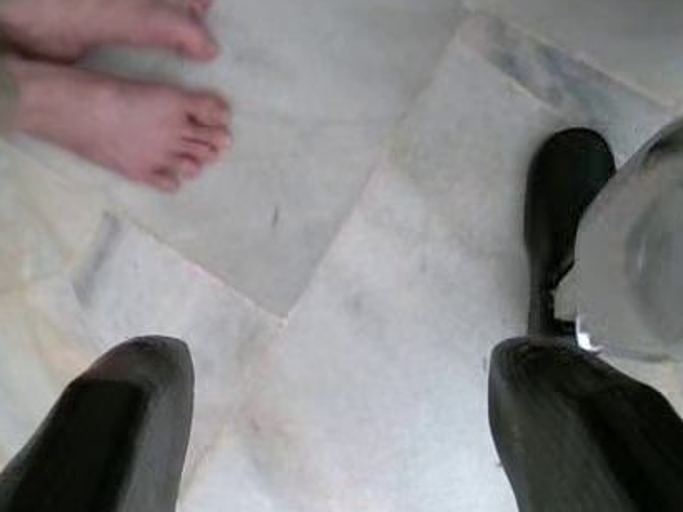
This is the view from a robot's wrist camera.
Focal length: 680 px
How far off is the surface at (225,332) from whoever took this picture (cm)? ~63.9 centimetres
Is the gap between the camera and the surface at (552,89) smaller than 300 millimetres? no
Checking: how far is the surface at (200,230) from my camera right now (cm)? ~64.3 centimetres
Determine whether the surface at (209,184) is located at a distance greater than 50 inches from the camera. no
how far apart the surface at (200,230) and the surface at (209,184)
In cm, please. ~4.5 centimetres
